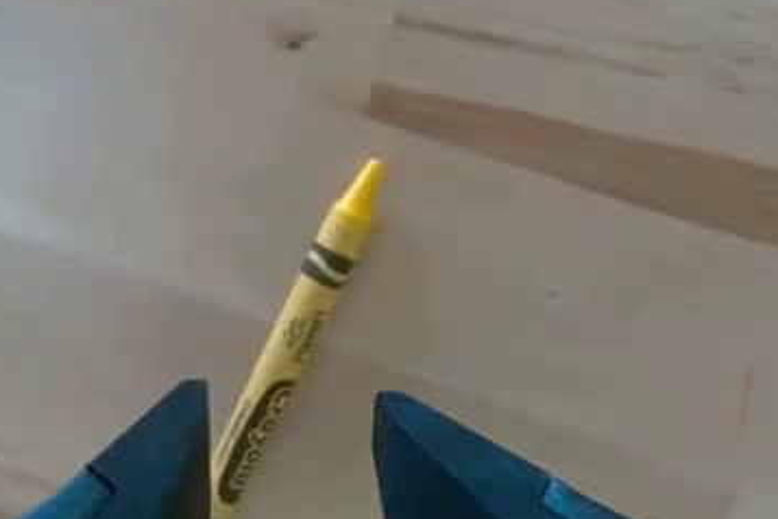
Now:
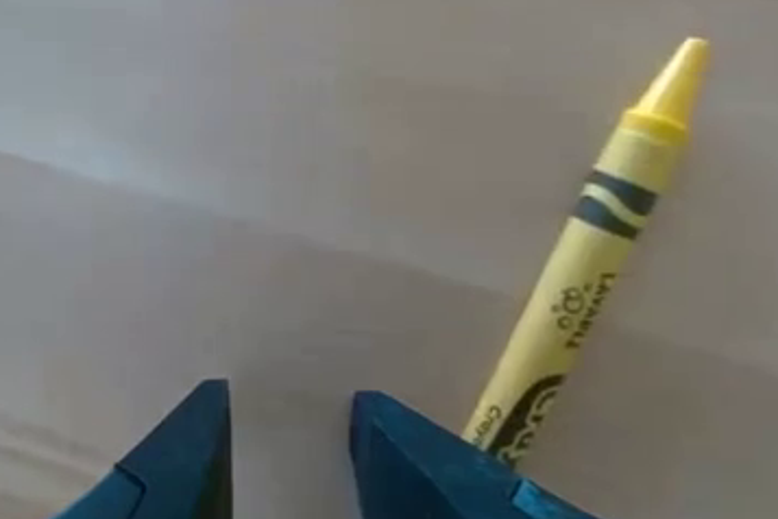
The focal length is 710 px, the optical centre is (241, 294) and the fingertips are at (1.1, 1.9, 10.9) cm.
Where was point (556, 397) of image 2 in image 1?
[289, 396]
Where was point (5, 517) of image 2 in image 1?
out of view
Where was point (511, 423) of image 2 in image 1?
[256, 412]
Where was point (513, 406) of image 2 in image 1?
[258, 400]
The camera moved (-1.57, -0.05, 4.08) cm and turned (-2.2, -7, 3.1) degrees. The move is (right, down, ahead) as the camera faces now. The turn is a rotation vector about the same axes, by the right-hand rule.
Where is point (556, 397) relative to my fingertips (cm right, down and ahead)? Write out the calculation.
Match in image 1: (289, 396)
Lens distortion: small
Corrected for the turn = (289, 396) rotated by (2.2, 7, -3.1) degrees = (382, 365)
Disparity in x = 382 − 556 = -174 px
Pixels from centre = 382 − 241 = 141 px
Depth = (focal length × move right − pixels from centre × move ahead) / disparity = (710 × (-1.57) − 141 × 4.08) / (-174) = (-1114.7 − 575.28) / (-174) = -1689.98 / (-174) = 9.7 cm
Right of the camera = (x − centre x) × depth / focal length = (556 − 241) × 9.7 / 710 = 4.3 cm
Down from the camera = (y − centre y) × depth / focal length = (397 − 294) × 9.7 / 710 = 1.4 cm
From the fingertips = (right, down, depth) − fingertips = (4.3, 1.4, 9.7) − (1.1, 1.9, 10.9) = (3.2, -0.5, -1.2) cm
Between the fingers? maybe
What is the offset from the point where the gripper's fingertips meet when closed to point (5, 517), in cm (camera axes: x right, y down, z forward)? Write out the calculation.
Match in image 1: out of view, so can't triangulate
Depth by eye ≈ 13.2 cm
Right of the camera = (x − centre x) × depth / focal length = (5 − 241) × 13.2 / 710 = -4.4 cm
Down from the camera = (y − centre y) × depth / focal length = (517 − 294) × 13.2 / 710 = 4.1 cm
From the fingertips = (right, down, depth) − fingertips = (-4.4, 4.1, 13.2) − (1.1, 1.9, 10.9) = (-5.5, 2.2, 2.3) cm
Between the fingers? no
